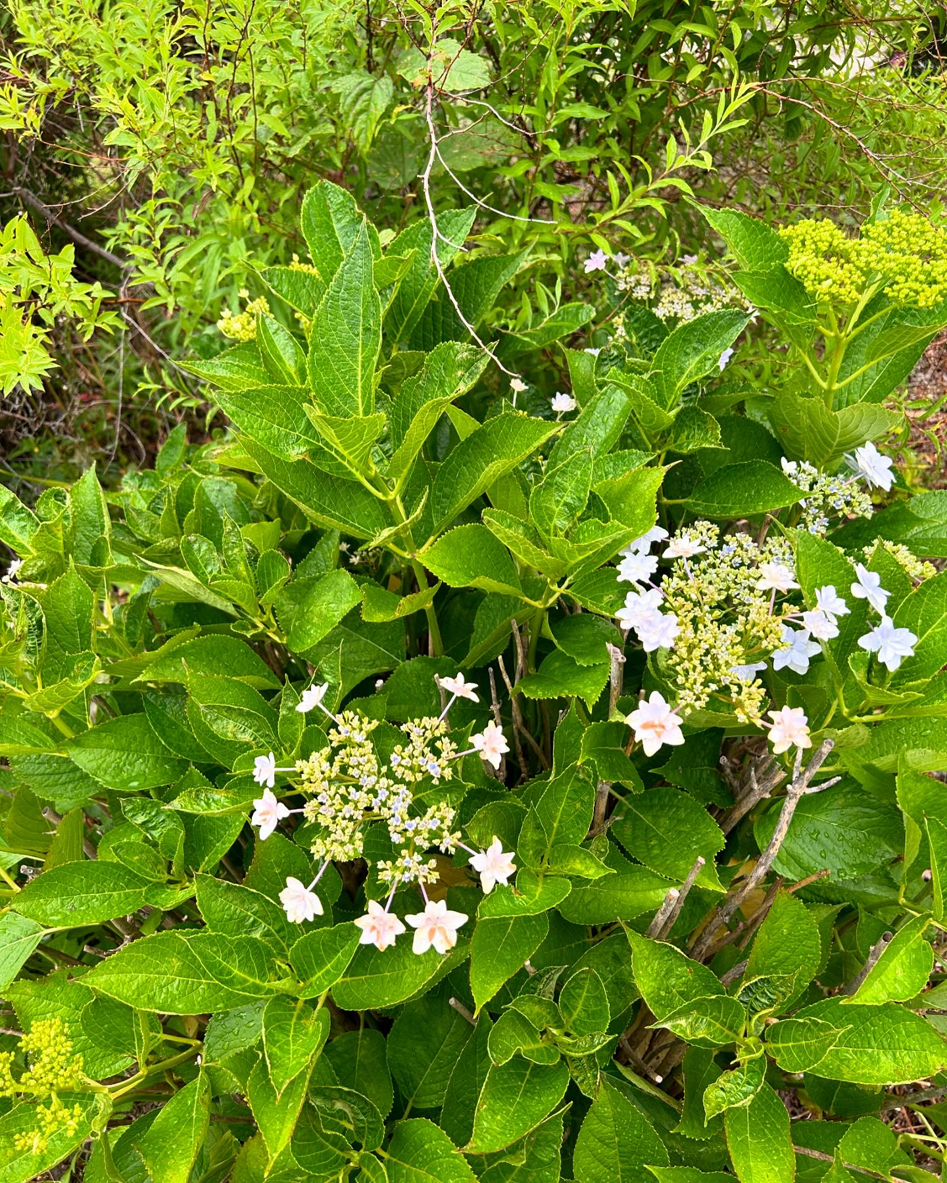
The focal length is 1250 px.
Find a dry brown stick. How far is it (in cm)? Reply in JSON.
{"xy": [769, 853], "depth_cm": 79.1}
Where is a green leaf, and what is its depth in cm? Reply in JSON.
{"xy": [348, 336], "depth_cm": 78.0}
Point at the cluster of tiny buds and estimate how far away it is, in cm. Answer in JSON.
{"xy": [390, 804], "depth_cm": 77.7}
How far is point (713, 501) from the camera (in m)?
0.906
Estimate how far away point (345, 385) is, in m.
0.784
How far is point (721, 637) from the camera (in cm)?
75.9
